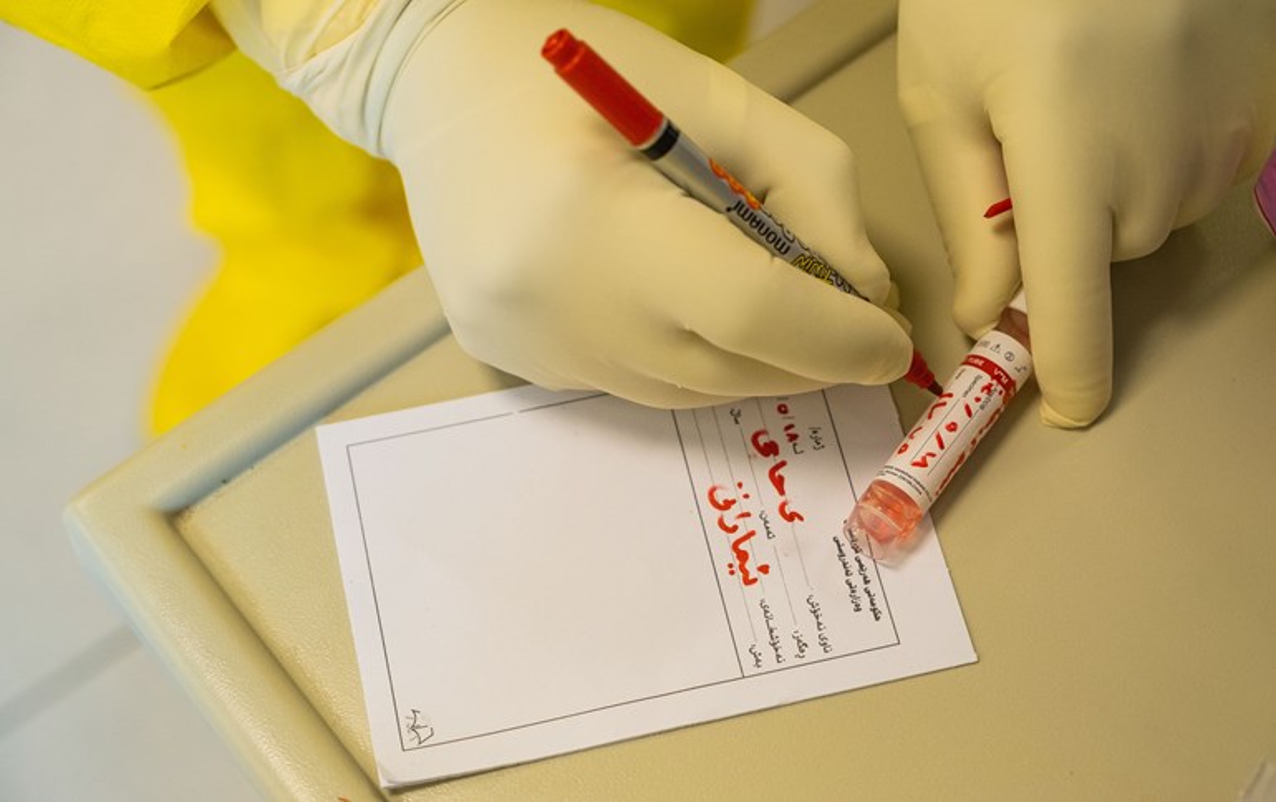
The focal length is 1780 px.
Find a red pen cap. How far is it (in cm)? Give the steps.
Pixel: (604, 88)
Edge pixels: (547, 38), (655, 136)
Size in the image = √((655 - 547)² + (136 - 38)²) = 146 px
True size ≈ 3.1 cm
Distance from the camera = focal length × true size / size in the image = 1780 × 3.1 / 146 = 37.8 cm
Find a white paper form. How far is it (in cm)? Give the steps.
Pixel: (617, 570)
Edge pixels: (348, 585), (940, 555)
Size in the image = √((940 - 348)² + (585 - 555)²) = 593 px
True size ≈ 14.7 cm
Distance from the camera = focal length × true size / size in the image = 1780 × 14.7 / 593 = 44.1 cm
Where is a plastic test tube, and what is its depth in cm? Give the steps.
Pixel: (942, 438)
Edge pixels: (865, 547), (1021, 292)
Size in the image = √((1021 - 865)² + (547 - 292)²) = 299 px
True size ≈ 7.4 cm
Distance from the camera = focal length × true size / size in the image = 1780 × 7.4 / 299 = 44.1 cm
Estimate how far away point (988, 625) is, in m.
0.435
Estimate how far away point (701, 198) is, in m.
0.415
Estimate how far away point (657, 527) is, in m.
0.445
